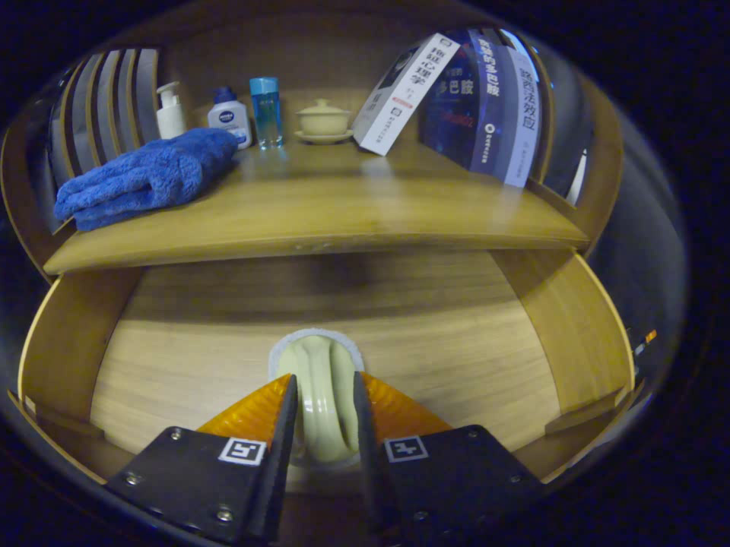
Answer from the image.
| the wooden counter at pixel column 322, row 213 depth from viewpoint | 14.4 cm |
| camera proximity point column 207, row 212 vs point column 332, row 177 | point column 207, row 212 |
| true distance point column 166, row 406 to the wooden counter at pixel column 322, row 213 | 22.7 cm |
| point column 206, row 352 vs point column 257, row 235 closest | point column 257, row 235 |
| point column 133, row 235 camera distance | 11.9 cm |
